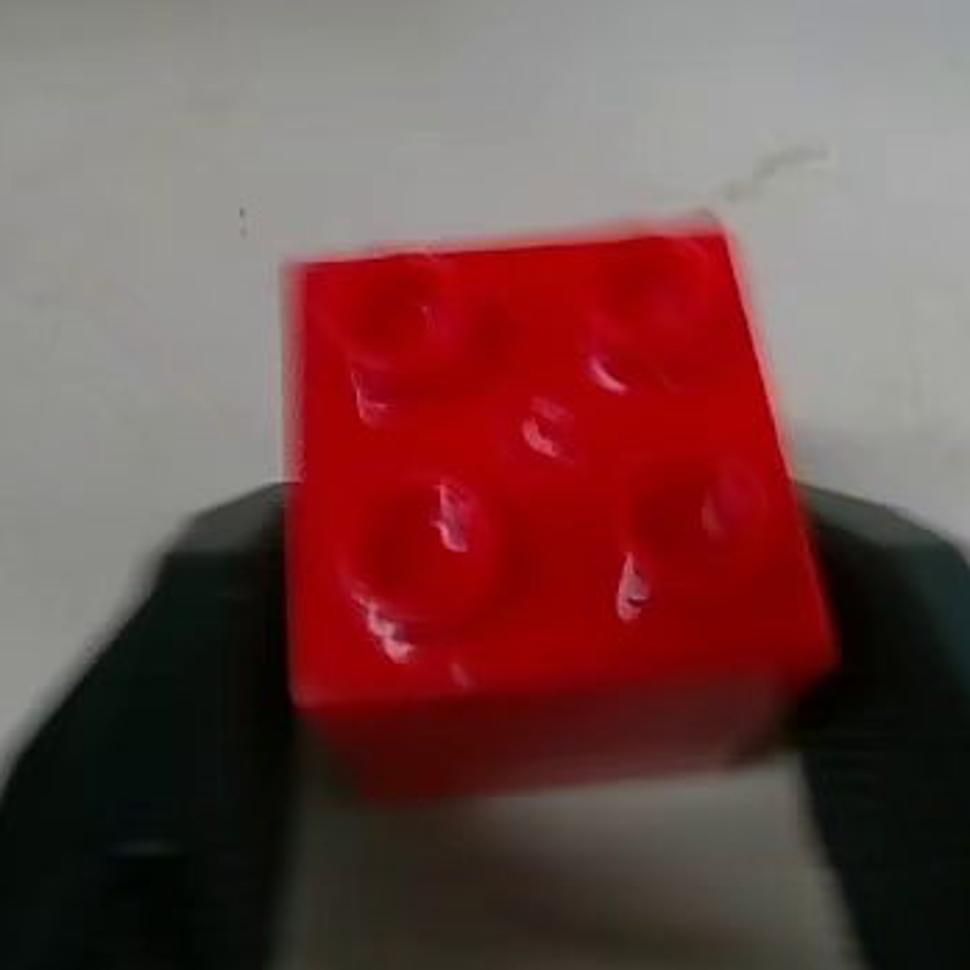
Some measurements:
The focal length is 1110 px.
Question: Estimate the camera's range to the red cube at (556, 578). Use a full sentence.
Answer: Looking through the camera, the red cube at (556, 578) is about 7.3 centimeters away.

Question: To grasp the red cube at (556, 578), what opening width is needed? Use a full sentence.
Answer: A gripper closing on the red cube at (556, 578) needs an opening of about 3.5 centimeters.

